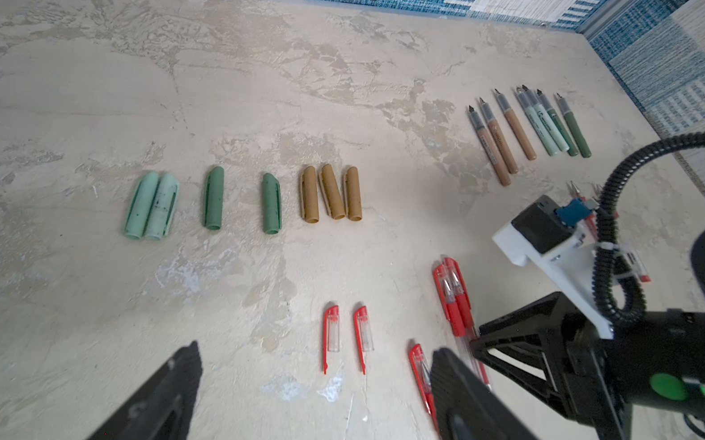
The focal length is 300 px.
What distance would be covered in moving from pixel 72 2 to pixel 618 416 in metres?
0.601

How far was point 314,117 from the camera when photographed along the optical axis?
1.169ft

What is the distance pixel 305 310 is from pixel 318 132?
18.9 centimetres

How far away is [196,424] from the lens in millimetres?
218

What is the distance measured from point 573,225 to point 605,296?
47 mm

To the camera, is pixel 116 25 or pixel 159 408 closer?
pixel 159 408

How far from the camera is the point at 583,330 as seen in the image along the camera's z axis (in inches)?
9.42

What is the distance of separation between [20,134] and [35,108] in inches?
1.12

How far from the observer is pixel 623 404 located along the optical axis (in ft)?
0.777

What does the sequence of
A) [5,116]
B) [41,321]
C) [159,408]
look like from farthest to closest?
1. [5,116]
2. [41,321]
3. [159,408]

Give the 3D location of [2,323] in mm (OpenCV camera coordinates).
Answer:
(-248, 69, 189)

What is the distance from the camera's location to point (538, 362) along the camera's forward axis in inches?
11.41

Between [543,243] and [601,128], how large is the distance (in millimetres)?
485

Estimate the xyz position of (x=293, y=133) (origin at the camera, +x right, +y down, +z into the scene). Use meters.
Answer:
(-0.070, -0.094, 0.337)

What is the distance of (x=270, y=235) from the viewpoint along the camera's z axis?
0.937ft

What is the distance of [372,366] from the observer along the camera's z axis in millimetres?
283

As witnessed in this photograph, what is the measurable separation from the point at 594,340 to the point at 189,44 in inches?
17.94

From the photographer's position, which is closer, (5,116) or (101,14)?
(5,116)

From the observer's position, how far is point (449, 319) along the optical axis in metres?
0.325

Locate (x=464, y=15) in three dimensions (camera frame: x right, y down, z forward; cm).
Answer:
(22.0, -38.5, 60.4)

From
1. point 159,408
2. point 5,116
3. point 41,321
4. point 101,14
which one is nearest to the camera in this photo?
point 159,408

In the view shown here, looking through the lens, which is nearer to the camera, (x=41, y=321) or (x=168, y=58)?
(x=41, y=321)

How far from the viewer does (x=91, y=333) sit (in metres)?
0.208
